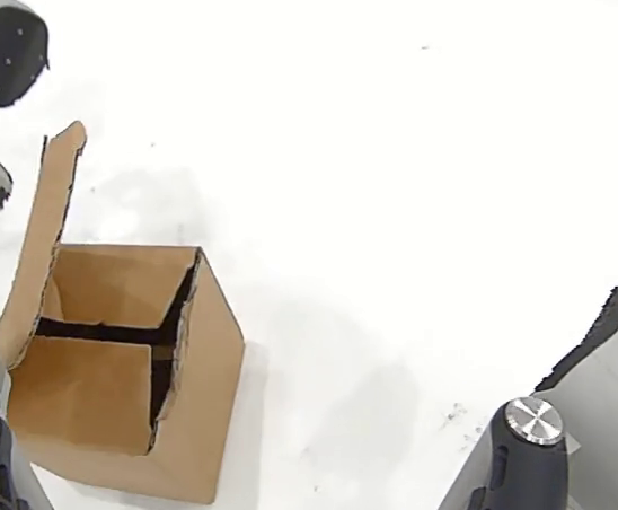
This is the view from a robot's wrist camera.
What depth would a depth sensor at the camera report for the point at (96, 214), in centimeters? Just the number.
34.2
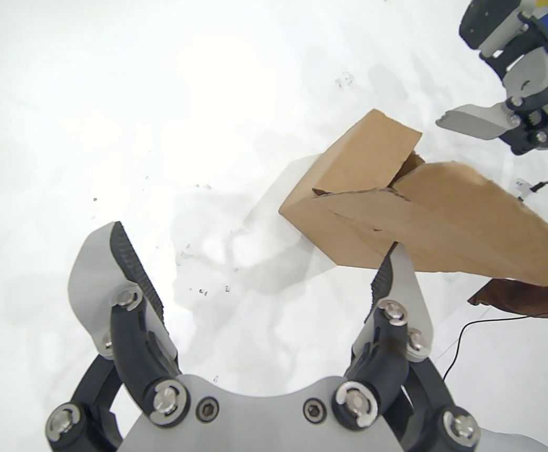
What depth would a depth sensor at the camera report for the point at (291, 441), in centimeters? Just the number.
5.2
